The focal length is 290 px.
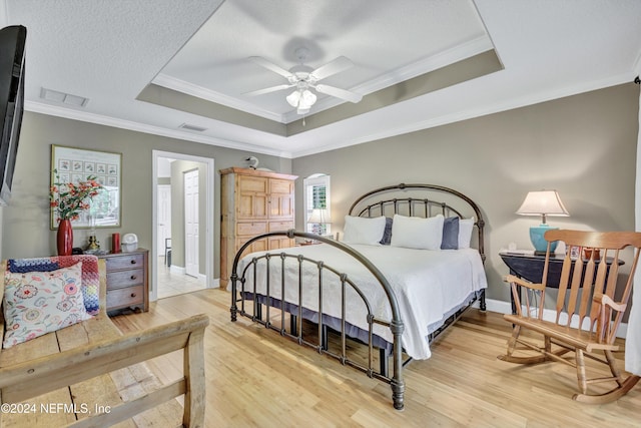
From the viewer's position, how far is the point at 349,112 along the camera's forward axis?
383 centimetres

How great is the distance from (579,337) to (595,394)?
0.43m

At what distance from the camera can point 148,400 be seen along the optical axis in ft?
2.89

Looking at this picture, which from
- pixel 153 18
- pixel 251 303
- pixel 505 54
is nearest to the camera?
pixel 153 18

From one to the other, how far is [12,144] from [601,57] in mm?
4170

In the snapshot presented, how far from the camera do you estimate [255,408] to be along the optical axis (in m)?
1.80

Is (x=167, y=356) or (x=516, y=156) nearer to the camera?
(x=167, y=356)

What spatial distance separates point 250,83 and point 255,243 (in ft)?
7.95

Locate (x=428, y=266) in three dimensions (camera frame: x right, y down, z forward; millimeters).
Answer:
(874, 423, 2367)

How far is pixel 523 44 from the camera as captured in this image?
7.28 feet

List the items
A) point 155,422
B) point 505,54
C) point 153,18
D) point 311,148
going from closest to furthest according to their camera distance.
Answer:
point 155,422, point 153,18, point 505,54, point 311,148

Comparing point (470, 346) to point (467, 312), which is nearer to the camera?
point (470, 346)

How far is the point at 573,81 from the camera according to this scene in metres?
2.84

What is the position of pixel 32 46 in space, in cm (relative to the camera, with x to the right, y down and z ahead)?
(-211, -123, 214)

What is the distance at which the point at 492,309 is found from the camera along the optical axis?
3445mm

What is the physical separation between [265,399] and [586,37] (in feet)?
11.2

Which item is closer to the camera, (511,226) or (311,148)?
(511,226)

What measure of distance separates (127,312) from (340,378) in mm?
2912

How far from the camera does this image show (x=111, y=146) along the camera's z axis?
3725 millimetres

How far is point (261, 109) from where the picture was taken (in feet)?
14.0

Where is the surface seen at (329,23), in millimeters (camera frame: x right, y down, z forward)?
(70, -1569, 2404)

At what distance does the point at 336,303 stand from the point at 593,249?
1957 millimetres

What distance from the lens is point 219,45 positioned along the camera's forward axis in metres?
2.67
